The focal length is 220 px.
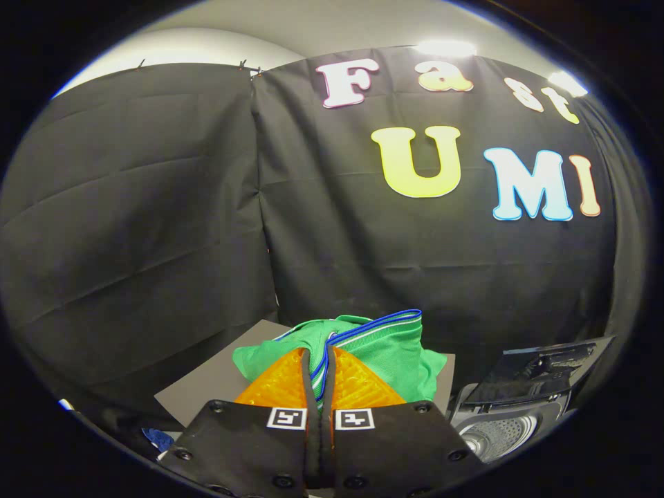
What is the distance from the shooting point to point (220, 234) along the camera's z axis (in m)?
0.684

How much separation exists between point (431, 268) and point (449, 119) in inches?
25.57

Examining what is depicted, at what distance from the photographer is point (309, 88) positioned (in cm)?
65.9

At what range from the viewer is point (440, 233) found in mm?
719

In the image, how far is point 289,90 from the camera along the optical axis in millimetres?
669

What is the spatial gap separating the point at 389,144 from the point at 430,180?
204 mm

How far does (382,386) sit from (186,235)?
69.4cm

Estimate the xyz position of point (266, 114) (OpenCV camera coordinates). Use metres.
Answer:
(-0.256, -0.621, 0.705)

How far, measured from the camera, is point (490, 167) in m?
0.589

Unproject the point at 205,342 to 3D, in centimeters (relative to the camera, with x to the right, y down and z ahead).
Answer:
(-44.9, 38.2, 63.3)

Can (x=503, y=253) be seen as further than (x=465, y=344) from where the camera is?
No

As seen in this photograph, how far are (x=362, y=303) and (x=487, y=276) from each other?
518 mm

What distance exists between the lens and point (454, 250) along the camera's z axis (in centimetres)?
71.1

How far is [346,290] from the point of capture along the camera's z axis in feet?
2.904

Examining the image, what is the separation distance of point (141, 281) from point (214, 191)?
16.05 inches

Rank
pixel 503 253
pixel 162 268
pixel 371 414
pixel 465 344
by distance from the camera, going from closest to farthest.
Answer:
pixel 371 414 → pixel 162 268 → pixel 503 253 → pixel 465 344

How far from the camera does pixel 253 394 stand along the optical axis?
0.075m

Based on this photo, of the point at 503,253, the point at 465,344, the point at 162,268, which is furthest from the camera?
the point at 465,344

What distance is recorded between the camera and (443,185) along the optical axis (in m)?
0.680

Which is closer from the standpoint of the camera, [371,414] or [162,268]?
[371,414]

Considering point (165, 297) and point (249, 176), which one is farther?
point (249, 176)

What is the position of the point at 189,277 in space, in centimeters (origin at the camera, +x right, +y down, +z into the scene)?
(-44.8, 10.0, 59.6)

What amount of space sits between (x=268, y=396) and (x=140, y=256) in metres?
0.631
